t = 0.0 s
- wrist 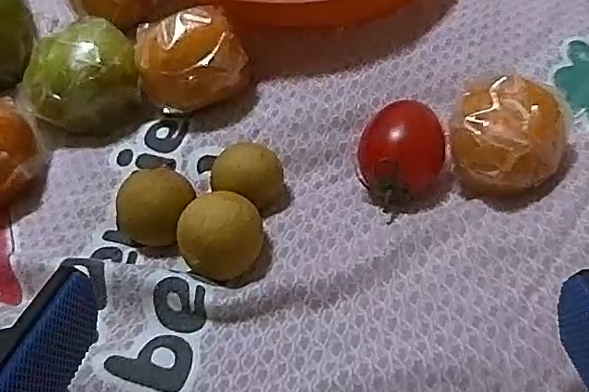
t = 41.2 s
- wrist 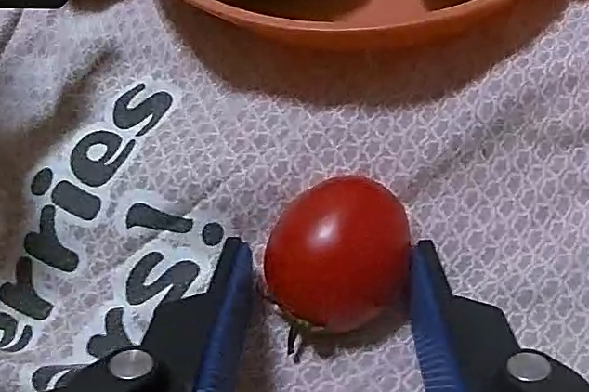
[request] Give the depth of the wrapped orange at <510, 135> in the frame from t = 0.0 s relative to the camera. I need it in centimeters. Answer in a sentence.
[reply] It's roughly 16.2 cm from the lens.
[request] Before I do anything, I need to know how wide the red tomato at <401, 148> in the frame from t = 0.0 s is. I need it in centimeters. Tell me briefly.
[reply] 2.8 cm or so.
